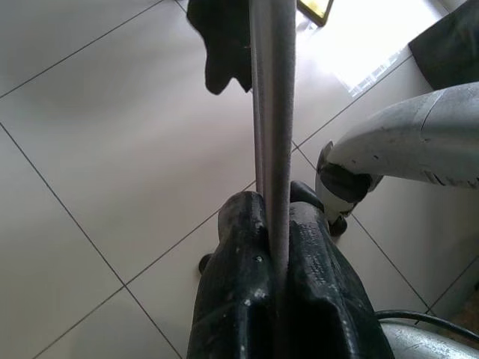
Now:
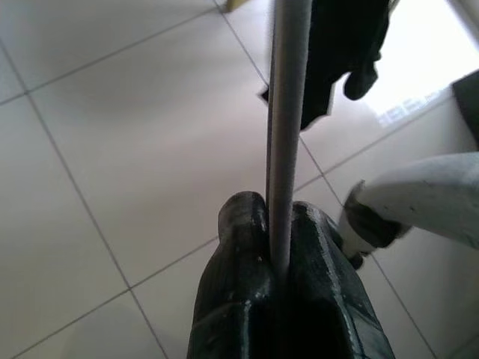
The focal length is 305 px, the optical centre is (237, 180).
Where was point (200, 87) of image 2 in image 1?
[165, 77]
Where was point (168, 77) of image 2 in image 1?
[131, 71]
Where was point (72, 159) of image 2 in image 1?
[45, 167]
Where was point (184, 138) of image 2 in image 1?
[156, 130]
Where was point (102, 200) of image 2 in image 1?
[83, 202]
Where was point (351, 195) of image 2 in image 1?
[322, 157]
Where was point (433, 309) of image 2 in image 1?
[418, 259]
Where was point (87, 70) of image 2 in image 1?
[47, 75]
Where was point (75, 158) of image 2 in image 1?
[49, 165]
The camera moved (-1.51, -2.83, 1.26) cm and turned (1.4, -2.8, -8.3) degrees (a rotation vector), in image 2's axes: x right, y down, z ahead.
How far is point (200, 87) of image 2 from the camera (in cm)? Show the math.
In image 1: (165, 77)
Lens distortion: small
Corrected for the turn = (165, 77) rotated by (-1.4, 2.8, 8.3) degrees = (196, 78)
Disparity in y = 78 − 87 = -9 px, too small to triangulate
Depth ≈ 84.9 cm
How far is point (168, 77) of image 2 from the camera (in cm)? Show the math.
In image 1: (131, 71)
Lens distortion: small
Corrected for the turn = (131, 71) rotated by (-1.4, 2.8, 8.3) degrees = (164, 68)
Disparity in y = 68 − 77 = -9 px, too small to triangulate
Depth ≈ 85.0 cm
